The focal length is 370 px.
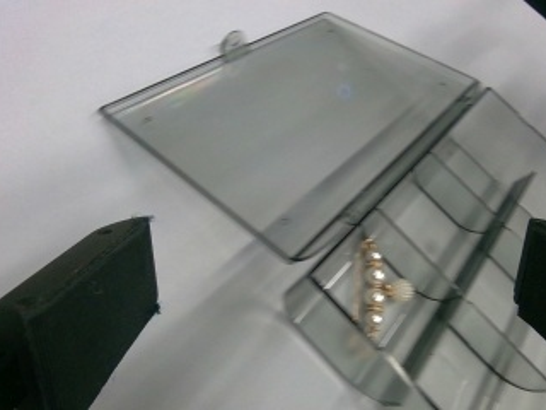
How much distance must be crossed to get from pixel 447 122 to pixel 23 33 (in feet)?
0.741

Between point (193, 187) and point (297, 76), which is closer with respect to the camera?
point (193, 187)

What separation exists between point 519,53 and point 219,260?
1.175ft

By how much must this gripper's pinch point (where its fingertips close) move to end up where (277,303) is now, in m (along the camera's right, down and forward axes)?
(-0.016, 0.038, 0.059)

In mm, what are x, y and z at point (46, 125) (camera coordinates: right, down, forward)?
(-105, -37, 180)

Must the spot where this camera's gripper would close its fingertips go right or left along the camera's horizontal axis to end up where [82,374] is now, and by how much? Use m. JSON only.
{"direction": "left", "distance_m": 0.051}

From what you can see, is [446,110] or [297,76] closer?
[446,110]

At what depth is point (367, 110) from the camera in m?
0.246

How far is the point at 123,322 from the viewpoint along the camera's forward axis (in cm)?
7.8

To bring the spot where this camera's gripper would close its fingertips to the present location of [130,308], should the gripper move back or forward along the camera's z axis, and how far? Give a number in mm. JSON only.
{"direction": "back", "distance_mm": 32}

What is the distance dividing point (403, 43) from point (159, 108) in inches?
8.13

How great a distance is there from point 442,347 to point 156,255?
0.148 m

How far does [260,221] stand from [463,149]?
0.163 metres

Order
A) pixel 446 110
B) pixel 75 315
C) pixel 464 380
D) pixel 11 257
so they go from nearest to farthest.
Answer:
pixel 75 315 → pixel 11 257 → pixel 464 380 → pixel 446 110

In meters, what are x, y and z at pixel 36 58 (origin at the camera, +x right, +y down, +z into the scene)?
(-0.118, -0.073, 0.195)

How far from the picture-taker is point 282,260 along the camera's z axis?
180mm

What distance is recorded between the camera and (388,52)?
28.2 cm

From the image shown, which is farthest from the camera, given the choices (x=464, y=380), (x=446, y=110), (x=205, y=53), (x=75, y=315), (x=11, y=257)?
(x=205, y=53)

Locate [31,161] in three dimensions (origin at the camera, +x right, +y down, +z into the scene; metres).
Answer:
(-0.106, -0.019, 0.171)

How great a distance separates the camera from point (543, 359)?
19.7 centimetres

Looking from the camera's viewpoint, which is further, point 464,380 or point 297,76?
point 297,76

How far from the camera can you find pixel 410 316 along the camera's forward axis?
182 mm

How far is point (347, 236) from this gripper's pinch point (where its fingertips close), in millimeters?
32

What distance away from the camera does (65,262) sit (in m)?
0.070

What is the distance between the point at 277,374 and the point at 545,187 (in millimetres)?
206

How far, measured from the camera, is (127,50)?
21.3cm

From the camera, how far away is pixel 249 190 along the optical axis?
0.636ft
